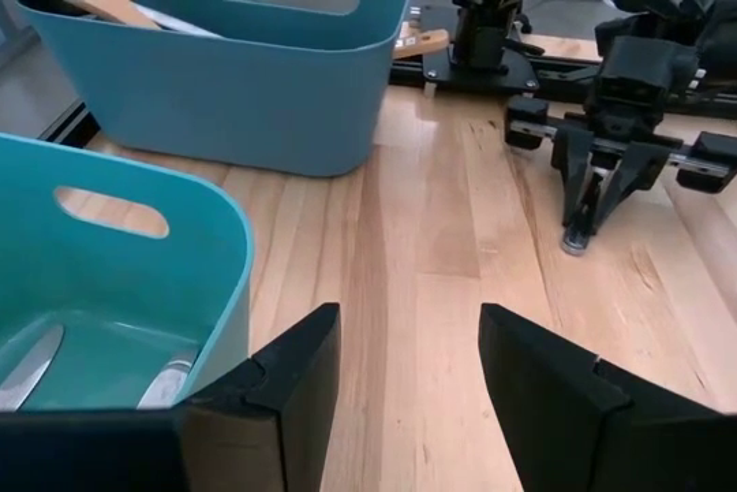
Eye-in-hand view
From the camera's view, the hand is located, with respect to the blade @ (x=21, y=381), on the right.
If the blade were picked up and set down at the teal bin @ (x=261, y=97), it would have traveled across the image to the right.
In image terms, the vertical direction the teal bin @ (x=261, y=97) must move to reach the blade is down.
